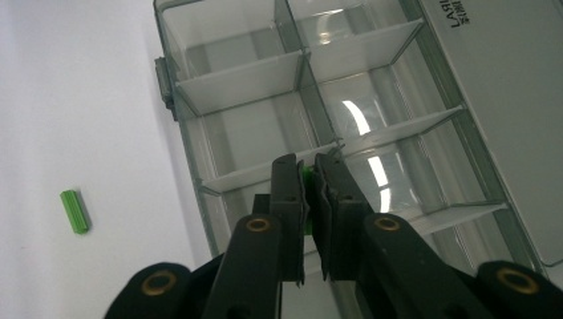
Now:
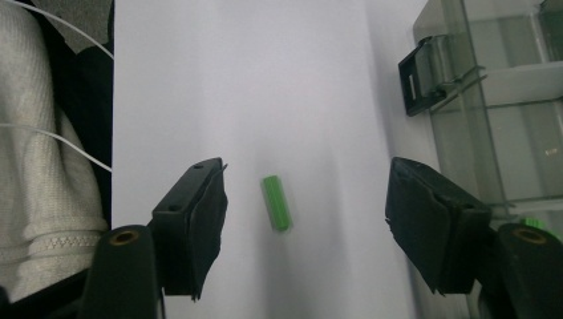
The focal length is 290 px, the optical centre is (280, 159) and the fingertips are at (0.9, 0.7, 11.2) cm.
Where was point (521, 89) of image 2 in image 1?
[243, 88]
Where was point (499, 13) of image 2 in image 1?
[251, 28]
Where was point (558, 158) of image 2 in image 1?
[300, 138]
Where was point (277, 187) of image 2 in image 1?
[74, 199]
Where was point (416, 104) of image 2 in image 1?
[171, 113]
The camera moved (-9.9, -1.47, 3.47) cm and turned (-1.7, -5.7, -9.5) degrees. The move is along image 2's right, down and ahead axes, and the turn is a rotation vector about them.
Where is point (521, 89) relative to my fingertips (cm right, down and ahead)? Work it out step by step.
Match in image 1: (243, 88)
Lens distortion: small
Without the rotation = (243, 88) rotated by (1.7, 5.7, 9.5) degrees = (285, 76)
Disparity in x = 285 − 521 = -236 px
Pixels from centre = 285 − 280 = 5 px
Depth = (focal length × move right − pixels from centre × move ahead) / disparity = (290 × (-9.9) − 5 × 3.47) / (-236) = (-2871 − 17.35) / (-236) = -2888.35 / (-236) = 12.2 cm
Right of the camera = (x − centre x) × depth / focal length = (521 − 280) × 12.2 / 290 = 10.1 cm
Down from the camera = (y − centre y) × depth / focal length = (89 − 159) × 12.2 / 290 = -2.9 cm
Offset = (right, down, depth) − fingertips = (10.1, -2.9, 12.2) − (0.9, 0.7, 11.2) = (9.2, -3.6, 1.0) cm
Would the fingertips close on that exact spot? no
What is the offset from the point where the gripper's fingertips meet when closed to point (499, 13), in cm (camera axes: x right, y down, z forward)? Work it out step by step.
Match in image 1: (251, 28)
Lens distortion: small
Without the rotation = (251, 28) rotated by (1.7, 5.7, 9.5) degrees = (303, 17)
Disparity in x = 303 − 499 = -196 px
Pixels from centre = 303 − 280 = 23 px
Depth = (focal length × move right − pixels from centre × move ahead) / disparity = (290 × (-9.9) − 23 × 3.47) / (-196) = (-2871 − 79.81) / (-196) = -2950.81 / (-196) = 15.1 cm
Right of the camera = (x − centre x) × depth / focal length = (499 − 280) × 15.1 / 290 = 11.4 cm
Down from the camera = (y − centre y) × depth / focal length = (13 − 159) × 15.1 / 290 = -7.6 cm
Offset = (right, down, depth) − fingertips = (11.4, -7.6, 15.1) − (0.9, 0.7, 11.2) = (10.5, -8.3, 3.9) cm
Would the fingertips close on that exact spot? no
